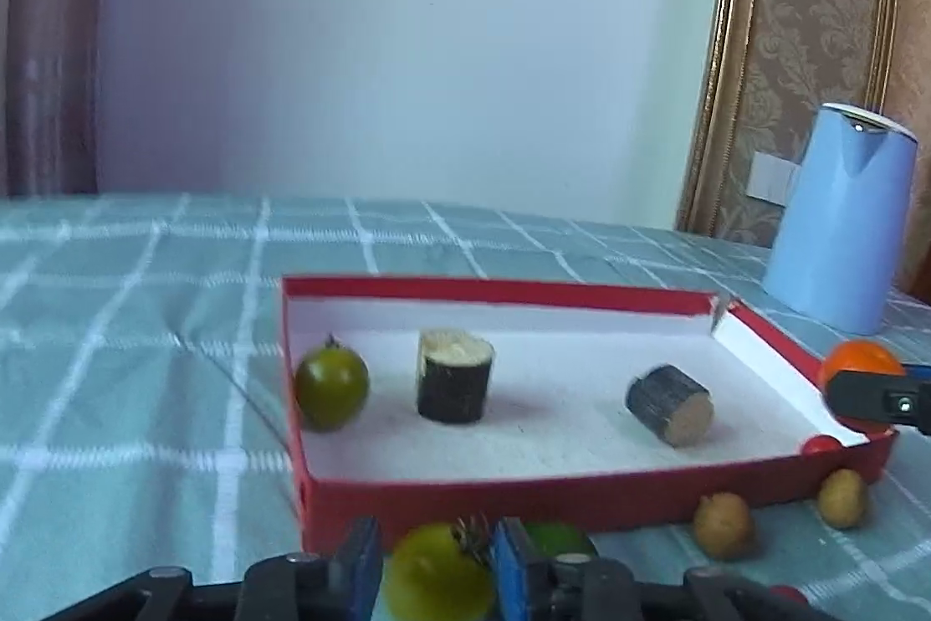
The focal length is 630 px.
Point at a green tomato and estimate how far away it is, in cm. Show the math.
Position in the image: (332, 382)
Opposite edges: (332, 338), (332, 430)
Size in the image = 430 - 338 = 92 px
True size: about 4.1 cm
Distance from the camera = focal length * true size / size in the image = 630 * 4.1 / 92 = 28.1 cm
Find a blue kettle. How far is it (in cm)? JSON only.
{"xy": [838, 239], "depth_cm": 54.2}
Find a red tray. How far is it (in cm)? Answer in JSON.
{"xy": [555, 447], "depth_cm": 28.8}
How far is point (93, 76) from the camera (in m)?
1.06
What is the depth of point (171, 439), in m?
0.25
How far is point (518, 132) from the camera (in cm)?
114.1
